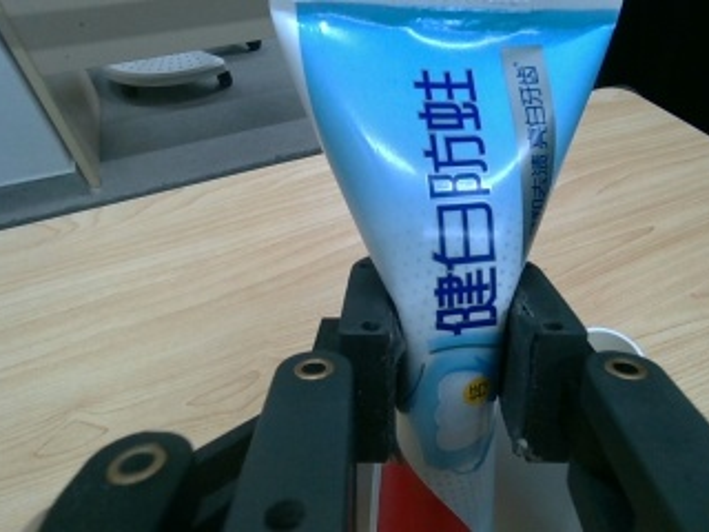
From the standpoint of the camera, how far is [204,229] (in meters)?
0.340

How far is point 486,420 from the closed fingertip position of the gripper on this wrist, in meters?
0.032

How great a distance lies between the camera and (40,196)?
1.364m

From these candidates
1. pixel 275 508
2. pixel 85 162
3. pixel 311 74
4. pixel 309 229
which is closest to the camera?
pixel 275 508

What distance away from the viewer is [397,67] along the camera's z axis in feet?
0.263

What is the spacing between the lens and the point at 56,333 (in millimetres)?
284

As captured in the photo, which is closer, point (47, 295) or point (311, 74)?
point (311, 74)

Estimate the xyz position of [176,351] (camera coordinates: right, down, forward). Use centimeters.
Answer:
(-9.6, 4.6, 26.9)

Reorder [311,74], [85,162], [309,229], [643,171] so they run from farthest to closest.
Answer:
[85,162], [643,171], [309,229], [311,74]

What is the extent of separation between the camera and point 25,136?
1283 millimetres

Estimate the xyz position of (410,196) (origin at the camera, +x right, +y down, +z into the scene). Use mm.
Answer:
(10, -12, 80)

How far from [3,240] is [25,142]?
1.161m

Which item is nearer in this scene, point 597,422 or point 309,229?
point 597,422

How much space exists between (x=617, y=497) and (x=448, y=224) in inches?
1.83

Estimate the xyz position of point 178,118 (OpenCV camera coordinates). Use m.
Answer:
(-0.608, -0.513, 1.721)

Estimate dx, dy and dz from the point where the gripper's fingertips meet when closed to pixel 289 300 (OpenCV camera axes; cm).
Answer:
(-5.7, 1.3, 17.7)

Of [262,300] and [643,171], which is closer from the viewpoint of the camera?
[262,300]

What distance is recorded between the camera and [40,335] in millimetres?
284

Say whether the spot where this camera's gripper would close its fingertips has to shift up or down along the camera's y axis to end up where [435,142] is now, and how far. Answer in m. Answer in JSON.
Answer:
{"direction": "up", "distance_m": 0.028}

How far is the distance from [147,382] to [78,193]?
1344 mm

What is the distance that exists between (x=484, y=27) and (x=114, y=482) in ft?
0.279

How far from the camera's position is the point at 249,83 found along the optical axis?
1893 millimetres

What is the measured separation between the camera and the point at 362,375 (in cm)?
7.8

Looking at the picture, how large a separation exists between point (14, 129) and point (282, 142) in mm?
691

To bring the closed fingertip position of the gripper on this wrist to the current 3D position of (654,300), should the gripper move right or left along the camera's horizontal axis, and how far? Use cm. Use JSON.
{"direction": "right", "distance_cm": 15.8}

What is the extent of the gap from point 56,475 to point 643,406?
0.250 meters

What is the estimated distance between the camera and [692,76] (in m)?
1.254
